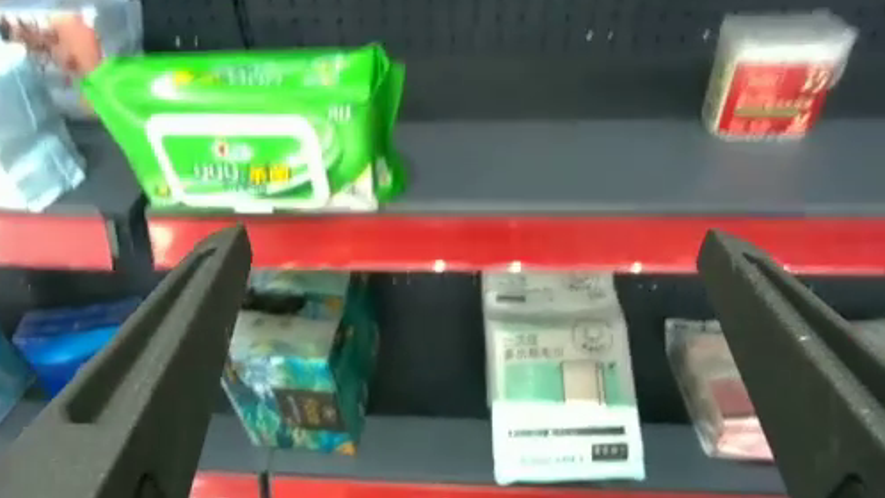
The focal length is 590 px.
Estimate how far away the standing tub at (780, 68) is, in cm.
45.7
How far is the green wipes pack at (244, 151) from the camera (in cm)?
40.6
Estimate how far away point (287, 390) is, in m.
0.679
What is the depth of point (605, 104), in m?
0.550
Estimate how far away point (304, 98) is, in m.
0.367
